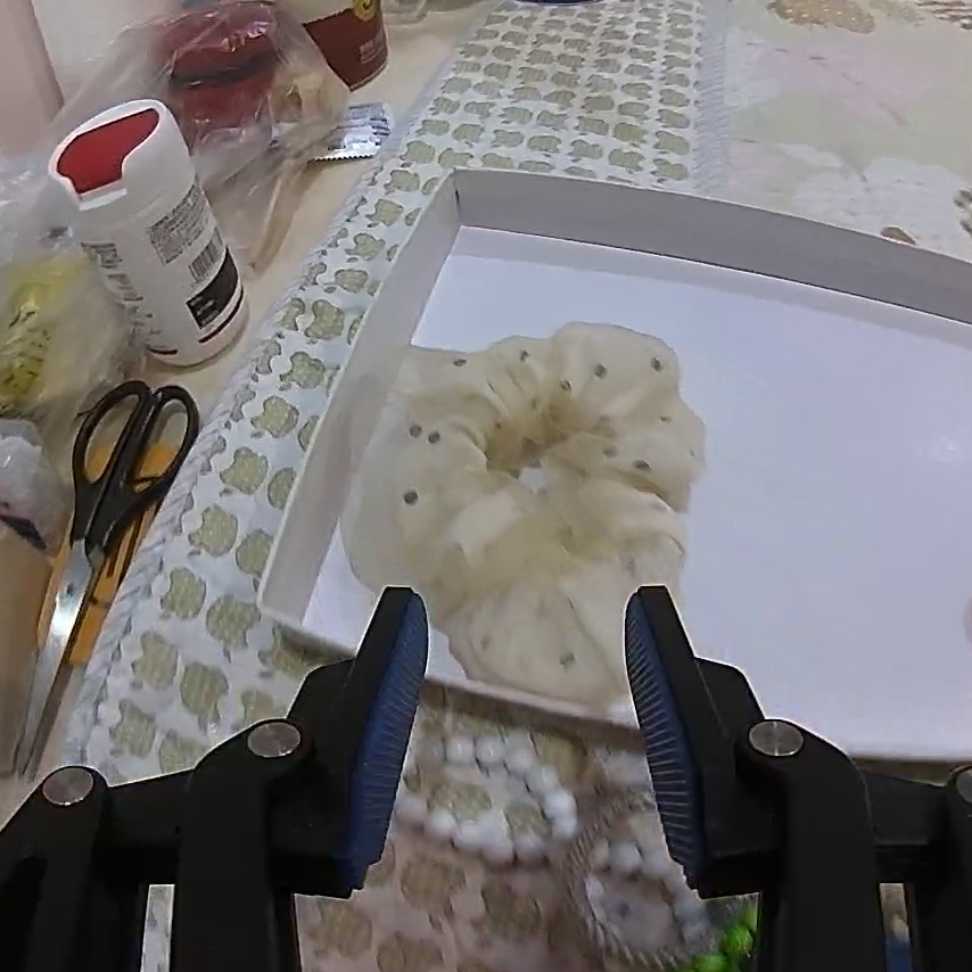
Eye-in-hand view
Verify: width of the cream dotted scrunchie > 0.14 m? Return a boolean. False
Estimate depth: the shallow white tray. 0.26 m
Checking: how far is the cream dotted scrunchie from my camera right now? 0.22 m
